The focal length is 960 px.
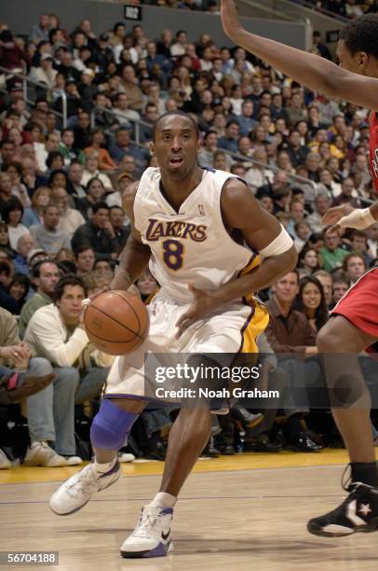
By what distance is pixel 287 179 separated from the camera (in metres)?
13.9

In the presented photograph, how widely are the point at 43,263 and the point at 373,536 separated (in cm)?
437

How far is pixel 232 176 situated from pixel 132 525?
1.67 m

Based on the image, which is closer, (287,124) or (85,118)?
(85,118)

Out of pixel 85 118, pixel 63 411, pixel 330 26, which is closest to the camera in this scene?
pixel 63 411

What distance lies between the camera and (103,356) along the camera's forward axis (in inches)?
298

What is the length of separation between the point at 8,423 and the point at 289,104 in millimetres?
11059

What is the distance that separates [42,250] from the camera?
9.05 metres

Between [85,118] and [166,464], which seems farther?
[85,118]

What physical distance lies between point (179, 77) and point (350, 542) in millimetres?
12507

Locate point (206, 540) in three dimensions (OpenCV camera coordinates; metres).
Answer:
(0.07, 1.08, 4.07)

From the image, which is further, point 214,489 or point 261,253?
point 214,489

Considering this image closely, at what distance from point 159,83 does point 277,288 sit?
8033mm

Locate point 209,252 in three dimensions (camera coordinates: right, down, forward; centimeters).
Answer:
(9, -15, 427)

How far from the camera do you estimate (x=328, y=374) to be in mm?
3885

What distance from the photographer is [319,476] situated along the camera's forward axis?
650 centimetres

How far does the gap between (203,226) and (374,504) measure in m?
1.40

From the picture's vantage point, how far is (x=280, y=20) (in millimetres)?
20078

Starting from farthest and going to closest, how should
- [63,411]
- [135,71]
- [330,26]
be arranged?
1. [330,26]
2. [135,71]
3. [63,411]

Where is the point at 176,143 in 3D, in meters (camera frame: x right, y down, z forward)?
(-0.06, -0.62, 4.20)

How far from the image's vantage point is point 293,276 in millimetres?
8609

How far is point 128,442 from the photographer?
7508 millimetres

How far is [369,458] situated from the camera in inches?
146
